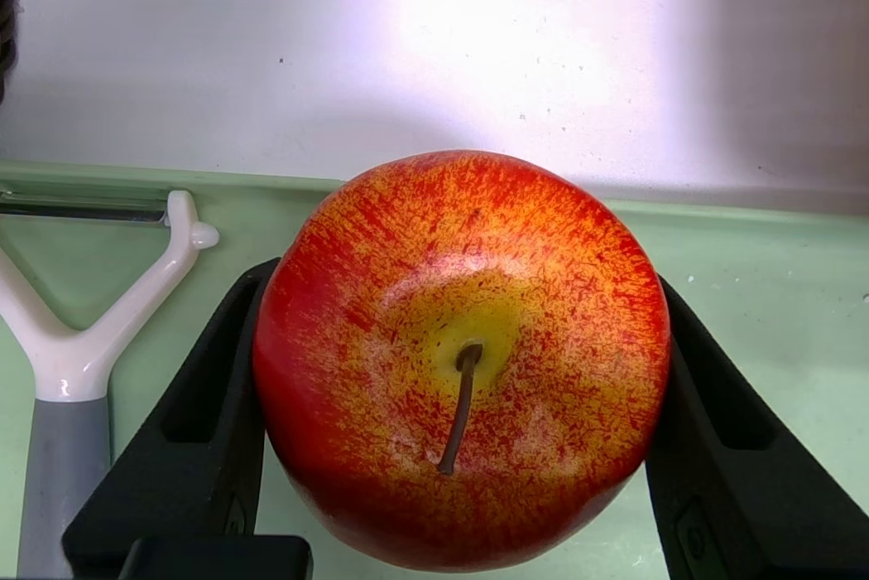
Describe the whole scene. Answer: A shiny red and yellow apple with a brown stem sits between two black gripper fingers. Below it is a pale green tray, with a white and grey peeler lying on the left. Beyond the tray is a pale, glossy surface with a bright reflection.
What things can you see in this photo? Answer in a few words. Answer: An apple, a peeler, a green tray and black gripper fingers.
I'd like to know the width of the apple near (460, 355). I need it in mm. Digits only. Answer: 70
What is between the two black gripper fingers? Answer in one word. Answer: Apple
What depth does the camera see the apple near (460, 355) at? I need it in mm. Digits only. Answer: 86
